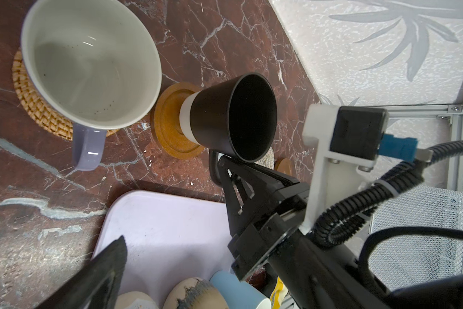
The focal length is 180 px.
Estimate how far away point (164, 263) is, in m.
0.29
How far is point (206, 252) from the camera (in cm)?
35.6
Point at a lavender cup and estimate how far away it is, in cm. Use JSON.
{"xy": [92, 55], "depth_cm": 19.0}
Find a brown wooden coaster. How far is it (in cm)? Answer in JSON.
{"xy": [168, 132], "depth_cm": 26.6}
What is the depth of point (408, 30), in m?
0.43
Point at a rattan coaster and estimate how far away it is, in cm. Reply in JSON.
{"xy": [33, 106], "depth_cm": 17.1}
